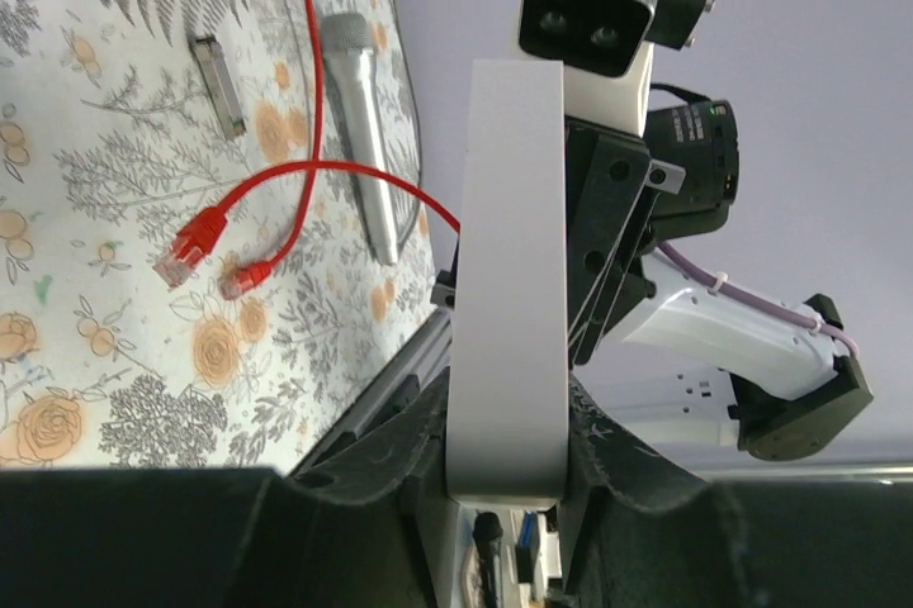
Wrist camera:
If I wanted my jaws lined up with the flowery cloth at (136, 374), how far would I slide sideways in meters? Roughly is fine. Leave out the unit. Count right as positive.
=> -0.18
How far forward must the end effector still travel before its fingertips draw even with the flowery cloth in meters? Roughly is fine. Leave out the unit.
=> 0.06
